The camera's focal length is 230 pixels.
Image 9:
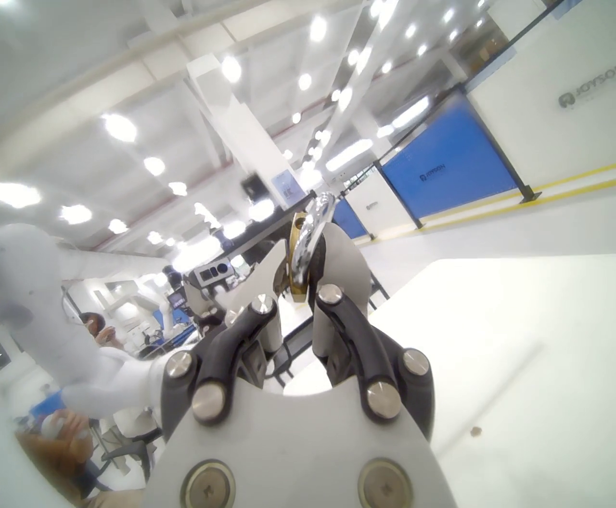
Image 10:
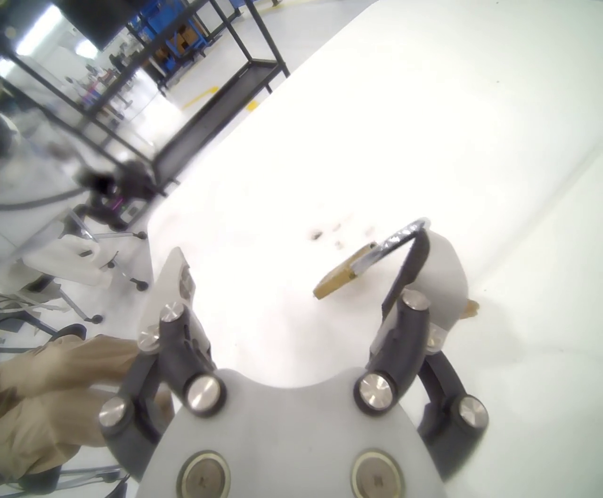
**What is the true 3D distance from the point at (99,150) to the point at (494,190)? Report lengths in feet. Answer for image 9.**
19.7

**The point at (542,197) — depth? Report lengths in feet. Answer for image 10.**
0.5

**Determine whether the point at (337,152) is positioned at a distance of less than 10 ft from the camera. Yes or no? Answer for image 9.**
no

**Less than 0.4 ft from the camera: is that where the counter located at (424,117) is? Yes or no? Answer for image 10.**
no

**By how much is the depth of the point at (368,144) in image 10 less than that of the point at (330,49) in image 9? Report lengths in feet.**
16.1

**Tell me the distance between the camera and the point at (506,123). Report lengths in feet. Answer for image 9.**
5.6

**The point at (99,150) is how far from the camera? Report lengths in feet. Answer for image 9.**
13.1

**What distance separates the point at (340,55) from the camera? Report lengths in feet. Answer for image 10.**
1.1

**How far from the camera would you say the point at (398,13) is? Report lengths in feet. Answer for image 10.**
1.0

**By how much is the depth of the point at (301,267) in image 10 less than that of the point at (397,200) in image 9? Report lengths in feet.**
9.9

